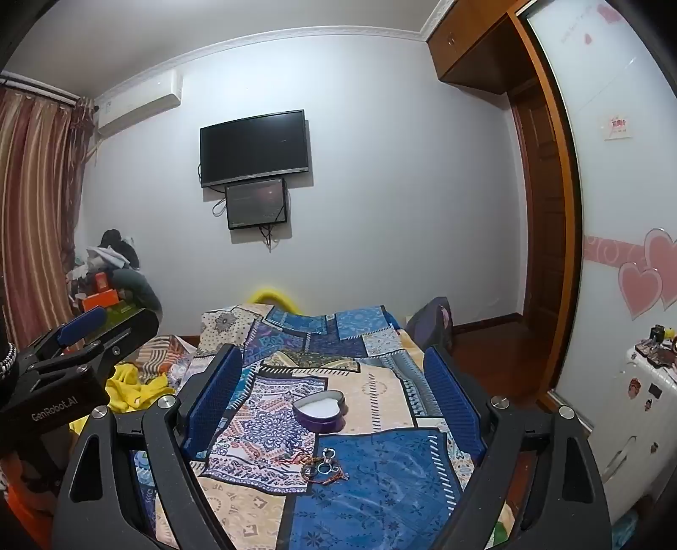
**Question:** distance from the open purple heart-shaped tin seen at (320, 408) to the patchwork bedspread seen at (381, 499), in inches? No need to be exact. Return JSON.
**Answer:** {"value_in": 9}

**Question:** How far would I have to move to get from point (400, 139) to point (182, 94) in a straight line, in inches? No need to be exact. Return JSON.
**Answer:** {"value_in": 68}

**Question:** Which one's nearer, point (395, 358) or the open purple heart-shaped tin seen at (320, 408)? Return JSON.
**Answer:** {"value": "open purple heart-shaped tin seen at (320, 408)"}

**Question:** How far is point (306, 321) away from point (259, 460), in inches? No need to be exact. Return JSON.
**Answer:** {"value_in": 33}

**Question:** How far are point (395, 358) and point (188, 182) from each other, in inches? No need to be exact. Return JSON.
**Answer:** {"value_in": 68}

**Question:** Out of point (400, 139) and the patchwork bedspread seen at (381, 499), which is closer in? Return JSON.
**Answer:** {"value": "patchwork bedspread seen at (381, 499)"}

**Question:** What's the camera depth reading for point (516, 100), in inches? No need to be exact. Return JSON.
**Answer:** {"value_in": 54}

**Question:** How much distance separates the camera from point (259, 460), in inches? No need to be exact. Return JSON.
**Answer:** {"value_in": 13}

